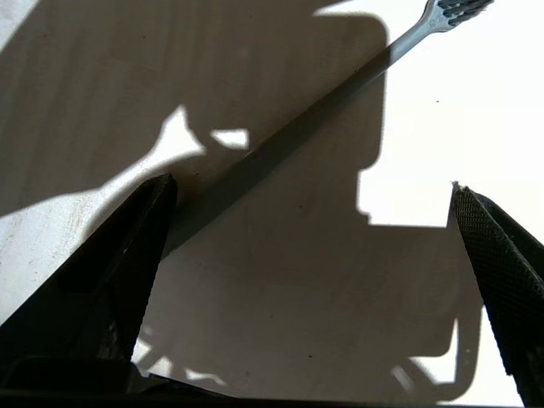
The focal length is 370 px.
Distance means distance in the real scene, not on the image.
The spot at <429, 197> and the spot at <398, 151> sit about 2.0 cm from each other.
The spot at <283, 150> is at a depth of 12.5 cm.
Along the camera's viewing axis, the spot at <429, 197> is 12.6 cm out.
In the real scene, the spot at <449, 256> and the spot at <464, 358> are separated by 4.5 cm, point to point.
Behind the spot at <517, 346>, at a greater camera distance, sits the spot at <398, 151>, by 3.8 cm.
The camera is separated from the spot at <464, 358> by 14.0 cm.
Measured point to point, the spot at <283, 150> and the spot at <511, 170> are 7.8 cm apart.
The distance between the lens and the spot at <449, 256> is 13.0 cm.
